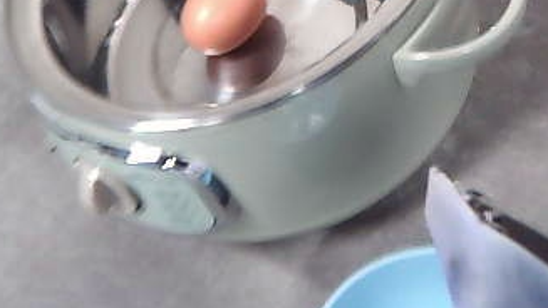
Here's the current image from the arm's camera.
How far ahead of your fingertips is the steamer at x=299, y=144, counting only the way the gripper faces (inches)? 6.9 inches.
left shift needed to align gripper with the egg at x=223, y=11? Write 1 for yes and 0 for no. 0
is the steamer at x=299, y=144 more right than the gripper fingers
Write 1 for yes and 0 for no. 1
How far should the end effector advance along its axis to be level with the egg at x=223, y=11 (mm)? 280 millimeters.
